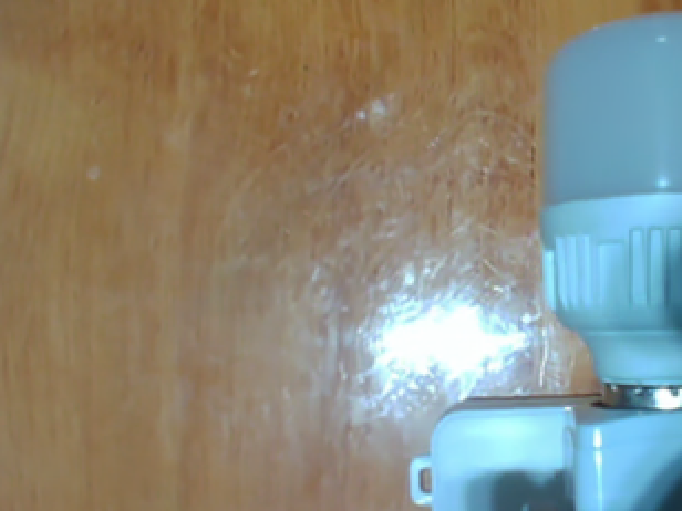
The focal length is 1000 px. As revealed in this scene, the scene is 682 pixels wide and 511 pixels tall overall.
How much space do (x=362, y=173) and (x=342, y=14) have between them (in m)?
0.047

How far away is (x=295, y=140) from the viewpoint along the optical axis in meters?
0.300

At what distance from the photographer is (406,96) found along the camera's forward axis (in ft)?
0.964

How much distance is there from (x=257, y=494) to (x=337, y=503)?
0.023 m

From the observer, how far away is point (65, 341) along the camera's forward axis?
1.020ft

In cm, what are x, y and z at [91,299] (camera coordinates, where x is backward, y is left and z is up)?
(-31.0, 7.2, -1.3)

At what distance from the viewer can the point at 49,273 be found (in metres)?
0.313

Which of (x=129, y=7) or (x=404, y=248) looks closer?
(x=404, y=248)

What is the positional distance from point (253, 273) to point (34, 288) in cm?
6.6

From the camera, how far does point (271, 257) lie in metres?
0.299

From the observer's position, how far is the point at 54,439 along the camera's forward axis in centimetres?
30.9

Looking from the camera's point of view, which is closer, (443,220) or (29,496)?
(443,220)

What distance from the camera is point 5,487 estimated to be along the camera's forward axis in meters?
0.311

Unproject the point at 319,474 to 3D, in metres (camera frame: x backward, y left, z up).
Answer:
(-0.291, 0.006, -0.063)

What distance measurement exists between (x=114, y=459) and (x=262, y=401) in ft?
0.154

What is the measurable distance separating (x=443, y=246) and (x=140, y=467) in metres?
0.110

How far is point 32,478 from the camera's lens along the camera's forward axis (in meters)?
0.310

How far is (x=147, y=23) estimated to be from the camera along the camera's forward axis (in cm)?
31.3

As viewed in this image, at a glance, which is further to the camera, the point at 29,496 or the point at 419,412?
the point at 29,496

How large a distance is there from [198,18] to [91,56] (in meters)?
0.034

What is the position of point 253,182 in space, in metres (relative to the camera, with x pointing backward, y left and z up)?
(-0.302, 0.025, 0.021)
